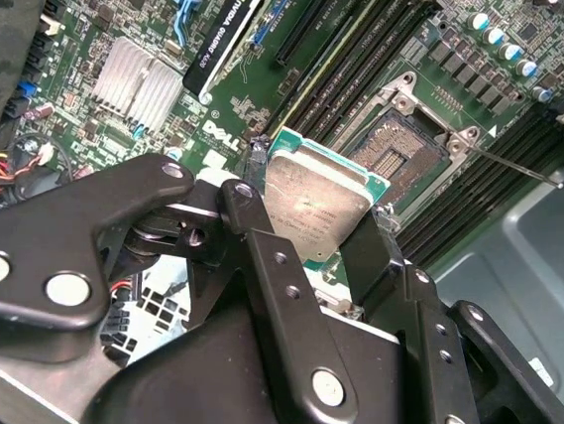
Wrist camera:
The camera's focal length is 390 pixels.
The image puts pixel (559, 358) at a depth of 193 mm.
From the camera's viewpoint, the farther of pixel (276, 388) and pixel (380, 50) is pixel (380, 50).
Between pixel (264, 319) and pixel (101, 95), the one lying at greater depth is pixel (101, 95).
